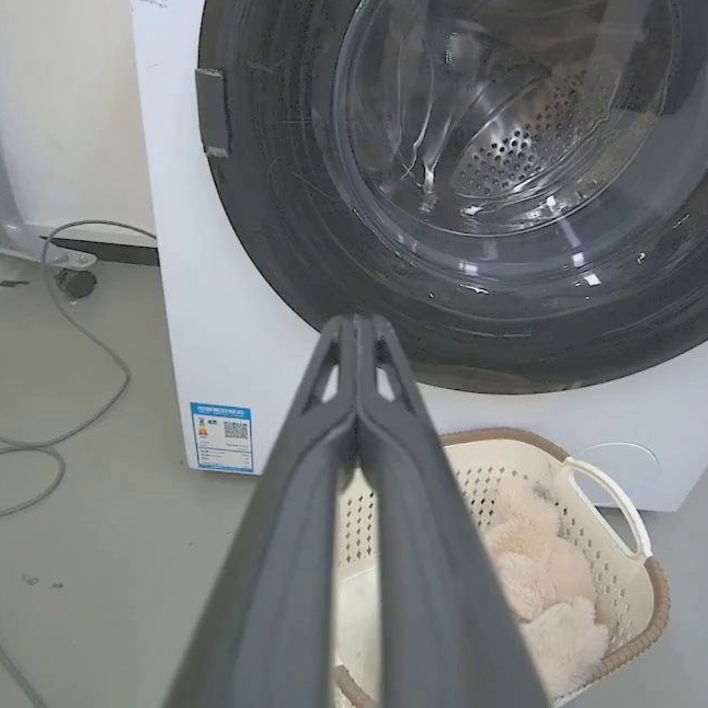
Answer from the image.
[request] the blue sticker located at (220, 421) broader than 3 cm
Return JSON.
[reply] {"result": true}
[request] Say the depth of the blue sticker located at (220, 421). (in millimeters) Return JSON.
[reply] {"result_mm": 613}
